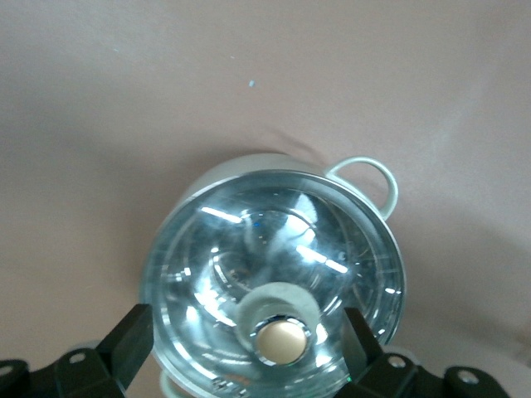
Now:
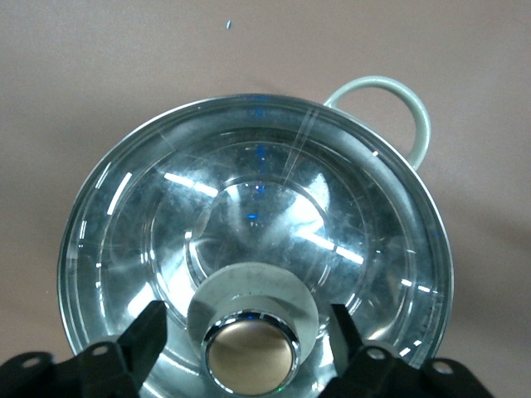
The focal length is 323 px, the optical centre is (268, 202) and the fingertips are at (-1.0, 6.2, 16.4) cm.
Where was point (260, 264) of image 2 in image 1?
[283, 283]
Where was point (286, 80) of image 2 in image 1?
[295, 130]
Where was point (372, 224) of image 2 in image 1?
[353, 245]
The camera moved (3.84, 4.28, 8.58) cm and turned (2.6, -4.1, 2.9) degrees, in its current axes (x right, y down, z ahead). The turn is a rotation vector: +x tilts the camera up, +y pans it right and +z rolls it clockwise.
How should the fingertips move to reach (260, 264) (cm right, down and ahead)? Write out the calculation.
Match in image 1: (283, 283)
Lens distortion: small
With the camera's turn undone = (283, 283) rotated by (-2.6, 4.1, -2.9) degrees = (311, 298)
Shift in x = 311 − 260 = 51 px
Pixels from centre = 311 − 268 = 43 px
Depth = (focal length × move right − pixels from centre × move ahead) ÷ shift = (323 × 3.84 − 43 × 8.58) ÷ 51 = (1240.32 − 368.94) ÷ 51 = 871.38 ÷ 51 = 17.1 cm
Right of the camera = (x − centre x) × depth ÷ focal length = (260 − 268) × 17.1 ÷ 323 = -0.4 cm
Down from the camera = (y − centre y) × depth ÷ focal length = (264 − 202) × 17.1 ÷ 323 = 3.3 cm
From the fingertips = (right, down, depth) − fingertips = (-0.4, 3.3, 17.1) − (-1.0, 6.2, 16.4) = (0.6, -2.9, 0.7) cm
Between the fingers? no
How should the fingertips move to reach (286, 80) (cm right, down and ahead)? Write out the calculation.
Match in image 1: (295, 130)
Lens distortion: small
With the camera's turn undone = (295, 130) rotated by (-2.6, 4.1, -2.9) degrees = (315, 143)
Shift in y = 143 − 80 = 63 px
Pixels from centre = 143 − 202 = -59 px
Depth = (focal length × move down − pixels from centre × move ahead) ÷ shift = (323 × 4.28 − (-59) × 8.58) ÷ 63 = (1382.44 − (-506.22)) ÷ 63 = 1888.66 ÷ 63 = 30.0 cm
Right of the camera = (x − centre x) × depth ÷ focal length = (286 − 268) × 30.0 ÷ 323 = 1.7 cm
Down from the camera = (y − centre y) × depth ÷ focal length = (80 − 202) × 30.0 ÷ 323 = -11.3 cm
From the fingertips = (right, down, depth) − fingertips = (1.7, -11.3, 30.0) − (-1.0, 6.2, 16.4) = (2.7, -17.5, 13.6) cm
Between the fingers? no
